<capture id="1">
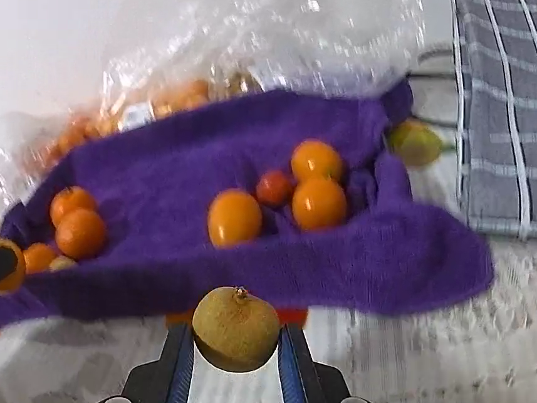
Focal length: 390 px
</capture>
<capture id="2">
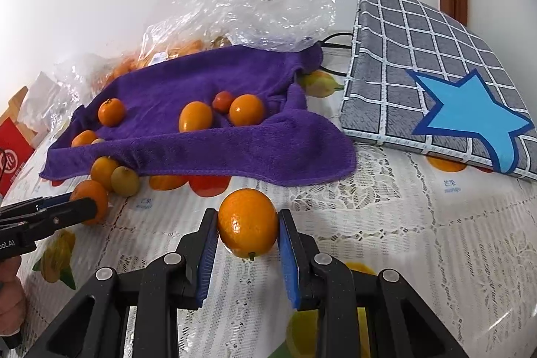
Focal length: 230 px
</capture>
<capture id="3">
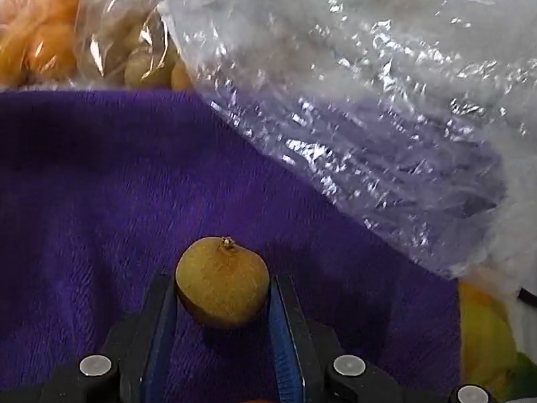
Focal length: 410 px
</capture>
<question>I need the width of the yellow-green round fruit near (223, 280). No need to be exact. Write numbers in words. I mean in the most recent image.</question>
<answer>three centimetres</answer>
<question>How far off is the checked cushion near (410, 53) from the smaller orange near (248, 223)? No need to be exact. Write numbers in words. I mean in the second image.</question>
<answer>twenty-seven centimetres</answer>
